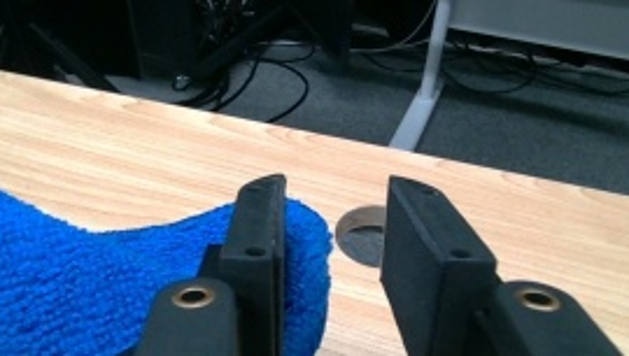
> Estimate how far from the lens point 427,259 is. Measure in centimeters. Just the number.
7.9
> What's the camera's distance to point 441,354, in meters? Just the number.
0.079
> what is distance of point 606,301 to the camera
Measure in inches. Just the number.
10.1
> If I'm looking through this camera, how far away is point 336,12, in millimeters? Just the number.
1475
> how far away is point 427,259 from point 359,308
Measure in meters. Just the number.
0.178
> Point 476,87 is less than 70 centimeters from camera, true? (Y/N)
N
